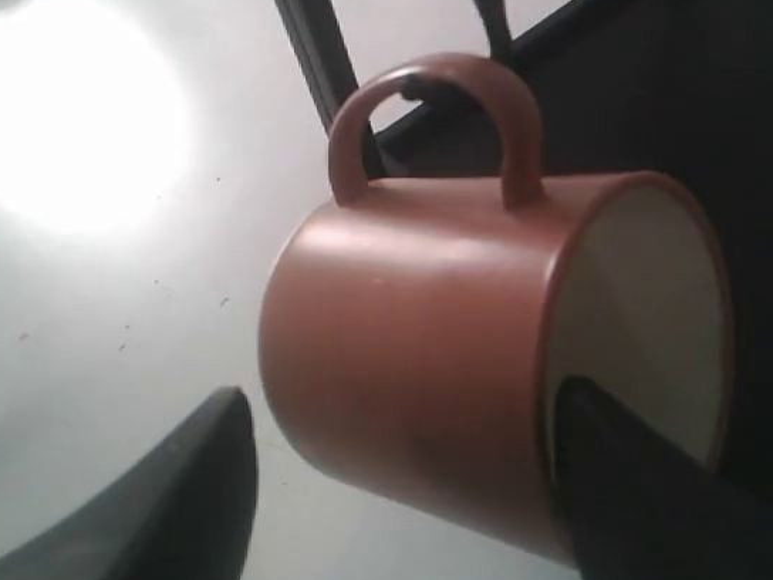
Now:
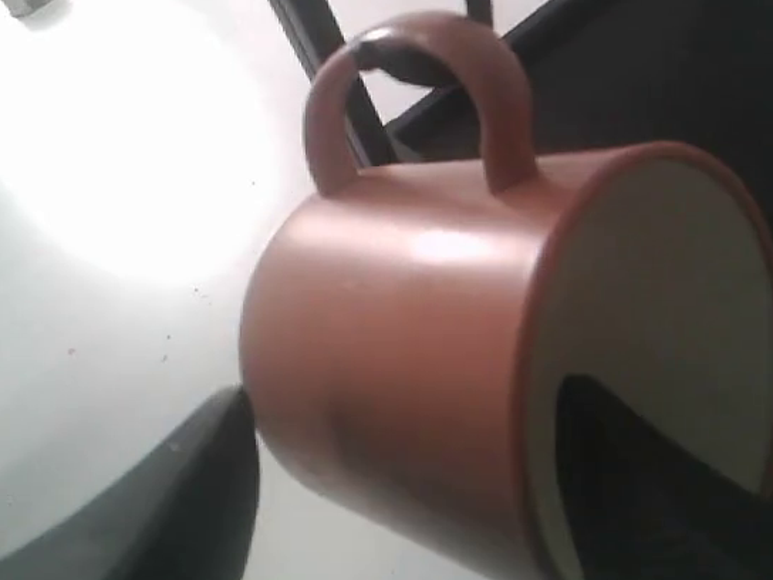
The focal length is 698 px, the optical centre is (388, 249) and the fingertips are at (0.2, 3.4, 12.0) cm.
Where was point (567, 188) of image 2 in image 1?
[572, 207]
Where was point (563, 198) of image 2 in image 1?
[569, 216]
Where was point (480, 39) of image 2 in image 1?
[505, 79]
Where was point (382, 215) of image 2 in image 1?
[404, 224]
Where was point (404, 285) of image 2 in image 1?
[431, 288]
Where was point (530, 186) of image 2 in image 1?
[538, 205]
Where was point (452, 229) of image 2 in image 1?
[475, 240]
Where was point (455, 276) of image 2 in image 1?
[480, 282]
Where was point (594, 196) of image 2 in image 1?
[597, 216]
